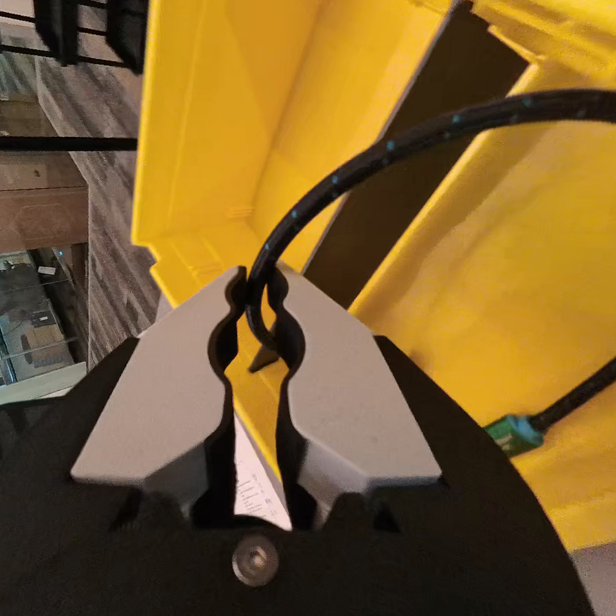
Along the camera's viewing axis, the yellow bin at (x=295, y=7) is 22 cm out.
When the green plug at (x=514, y=438) and the surface at (x=63, y=166) are compared by distance to the camera, the closer is the green plug at (x=514, y=438).
In this image, the surface at (x=403, y=297) is behind the surface at (x=369, y=467) by roughly 17 cm.
Between the surface at (x=485, y=444) and the surface at (x=213, y=47), the one more in the foreground is the surface at (x=485, y=444).
The surface at (x=122, y=235) lies at roughly 244 cm from the camera.
Along the camera's viewing axis, the surface at (x=8, y=163) is 250 cm out.
